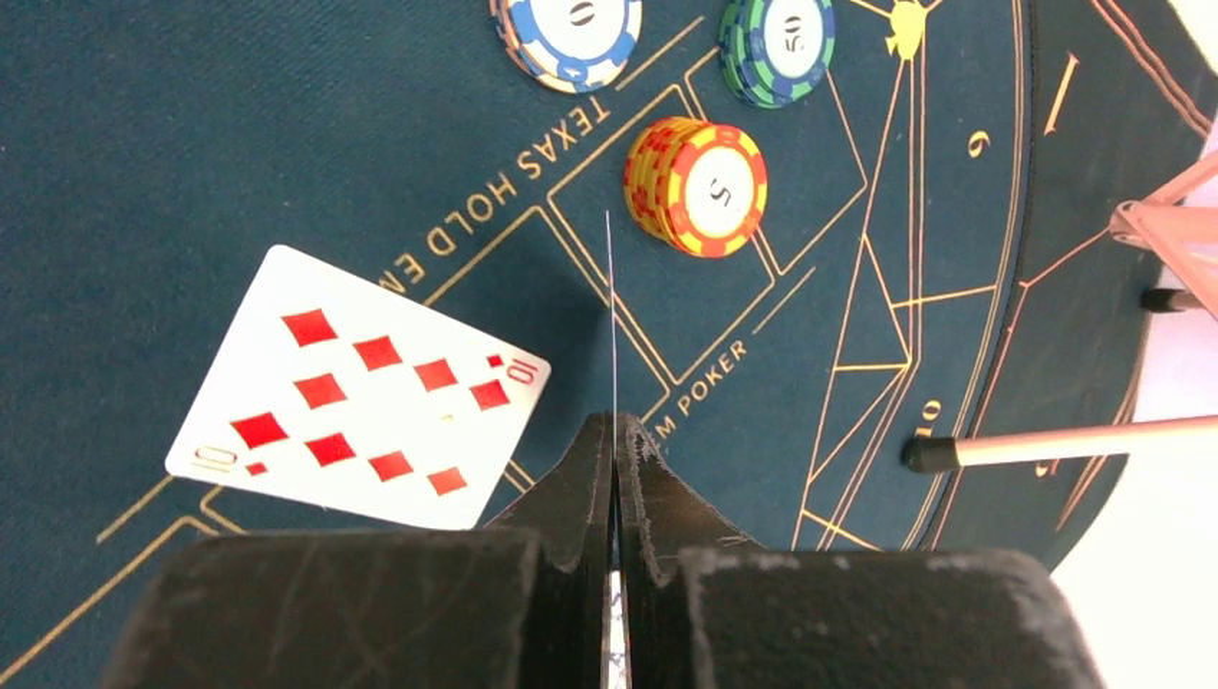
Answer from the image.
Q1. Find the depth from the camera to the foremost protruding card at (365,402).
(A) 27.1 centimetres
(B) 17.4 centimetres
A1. B

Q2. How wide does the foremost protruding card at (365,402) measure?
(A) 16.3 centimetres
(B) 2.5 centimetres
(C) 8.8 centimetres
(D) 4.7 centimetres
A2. C

